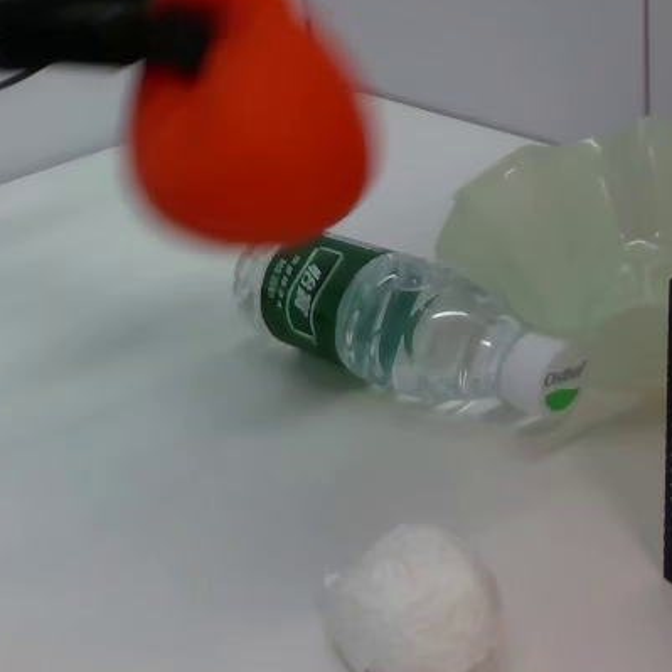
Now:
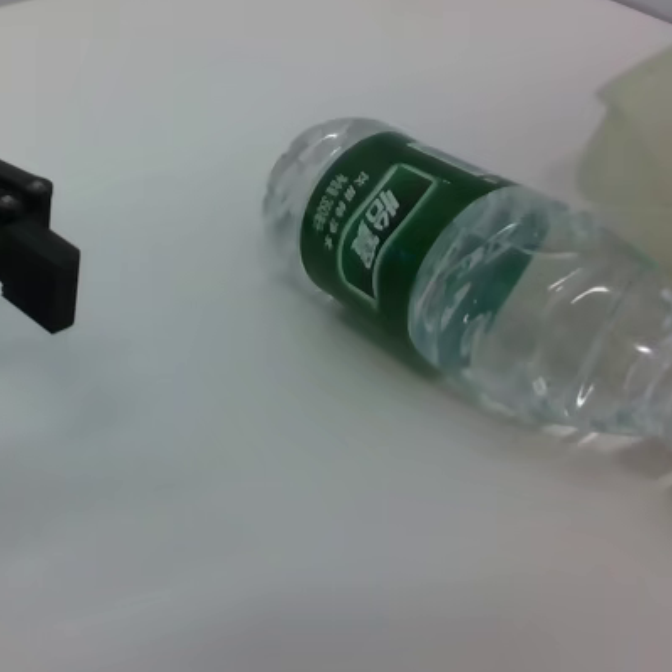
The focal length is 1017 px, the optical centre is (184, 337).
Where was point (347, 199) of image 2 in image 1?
[288, 274]
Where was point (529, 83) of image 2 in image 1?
[422, 192]
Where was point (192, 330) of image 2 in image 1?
[193, 381]
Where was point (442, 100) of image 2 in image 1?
[359, 211]
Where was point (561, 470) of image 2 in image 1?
[447, 430]
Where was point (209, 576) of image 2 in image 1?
[222, 519]
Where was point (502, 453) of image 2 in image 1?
[409, 425]
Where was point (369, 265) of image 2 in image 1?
[307, 314]
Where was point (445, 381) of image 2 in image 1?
[369, 388]
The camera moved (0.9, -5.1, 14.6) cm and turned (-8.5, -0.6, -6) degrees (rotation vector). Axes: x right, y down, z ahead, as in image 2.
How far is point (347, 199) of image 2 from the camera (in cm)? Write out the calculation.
Match in image 1: (288, 274)
Lens distortion: small
Corrected for the turn = (288, 274) rotated by (8.5, 0.6, 6) degrees = (315, 132)
Shift in y = 132 − 199 = -67 px
Pixels from centre = 132 − 337 = -205 px
Depth = (focal length × move down − pixels from centre × move ahead) / shift = (1017 × (-5.1) − (-205) × 14.6) / (-67) = (-5186.7 − (-2993)) / (-67) = -2193.7 / (-67) = 32.7 cm
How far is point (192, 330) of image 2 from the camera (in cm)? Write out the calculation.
Match in image 1: (193, 381)
Lens distortion: small
Corrected for the turn = (193, 381) rotated by (8.5, 0.6, 6) degrees = (207, 231)
Shift in y = 231 − 330 = -99 px
Pixels from centre = 231 − 337 = -106 px
Depth = (focal length × move down − pixels from centre × move ahead) / shift = (1017 × (-5.1) − (-106) × 14.6) / (-99) = (-5186.7 − (-1547.6)) / (-99) = -3639.1 / (-99) = 36.8 cm
